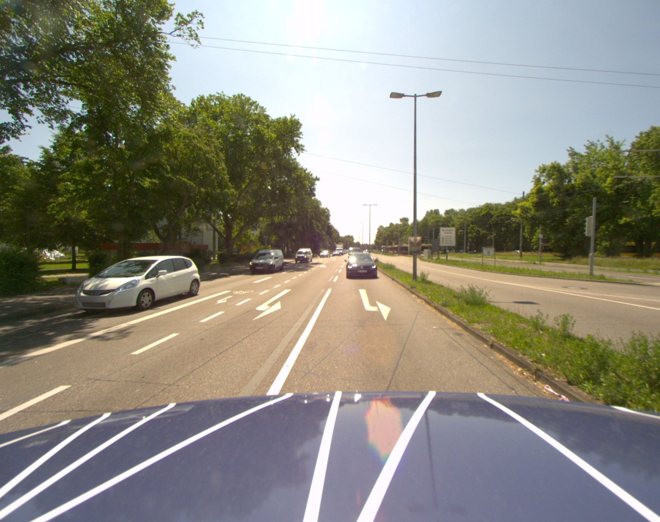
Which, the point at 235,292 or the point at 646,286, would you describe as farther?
the point at 646,286

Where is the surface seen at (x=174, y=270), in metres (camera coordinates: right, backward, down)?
(-5.26, -9.59, 0.30)

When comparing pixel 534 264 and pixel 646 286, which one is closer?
pixel 646 286

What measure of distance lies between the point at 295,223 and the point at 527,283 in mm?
42905

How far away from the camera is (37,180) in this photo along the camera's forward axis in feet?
72.2

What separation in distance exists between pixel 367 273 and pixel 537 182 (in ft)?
114

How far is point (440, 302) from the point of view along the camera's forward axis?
23.1 ft

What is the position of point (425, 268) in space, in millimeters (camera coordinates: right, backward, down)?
(9212, -26376, 671)

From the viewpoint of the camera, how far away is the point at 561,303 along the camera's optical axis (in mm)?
8636

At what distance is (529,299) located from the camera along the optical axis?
30.4 feet

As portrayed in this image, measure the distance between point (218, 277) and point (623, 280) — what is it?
24.7 metres

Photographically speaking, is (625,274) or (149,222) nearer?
(149,222)

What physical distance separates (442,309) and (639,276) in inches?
802

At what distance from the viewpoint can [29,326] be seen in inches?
278

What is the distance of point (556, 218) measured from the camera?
1449 inches

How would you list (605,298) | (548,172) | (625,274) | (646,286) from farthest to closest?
1. (548,172)
2. (625,274)
3. (646,286)
4. (605,298)

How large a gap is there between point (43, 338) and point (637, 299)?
17152mm

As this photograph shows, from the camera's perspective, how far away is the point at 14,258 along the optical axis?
34.6 ft

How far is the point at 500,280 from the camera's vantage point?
1580cm

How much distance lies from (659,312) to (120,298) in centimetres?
1450

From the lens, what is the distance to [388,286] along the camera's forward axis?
12.8m

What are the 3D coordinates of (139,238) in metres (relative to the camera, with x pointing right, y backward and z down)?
(-11.07, -16.44, -1.32)

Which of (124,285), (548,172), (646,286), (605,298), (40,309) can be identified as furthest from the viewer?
(548,172)
